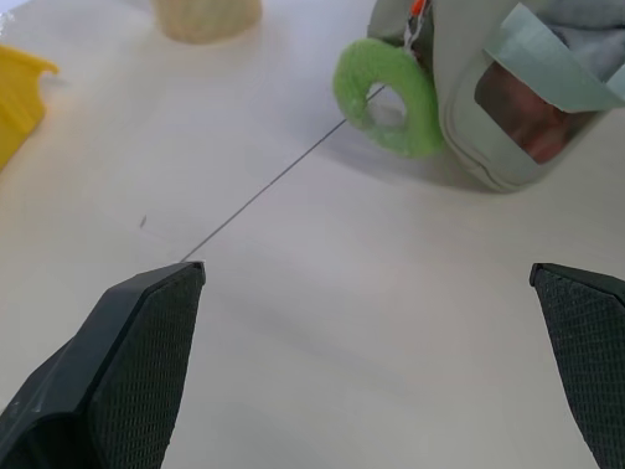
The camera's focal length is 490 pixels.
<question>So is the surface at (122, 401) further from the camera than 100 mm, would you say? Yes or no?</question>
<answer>no</answer>
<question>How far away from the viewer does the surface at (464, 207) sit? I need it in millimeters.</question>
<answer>Roughly 317 mm from the viewpoint.</answer>
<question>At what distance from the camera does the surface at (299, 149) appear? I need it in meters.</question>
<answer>0.363 m, roughly.</answer>
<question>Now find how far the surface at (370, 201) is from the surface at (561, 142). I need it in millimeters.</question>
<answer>It comes to 123 mm.</answer>
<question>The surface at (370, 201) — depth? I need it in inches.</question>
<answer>About 12.9 in.</answer>
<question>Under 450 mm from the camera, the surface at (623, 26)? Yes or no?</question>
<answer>yes</answer>
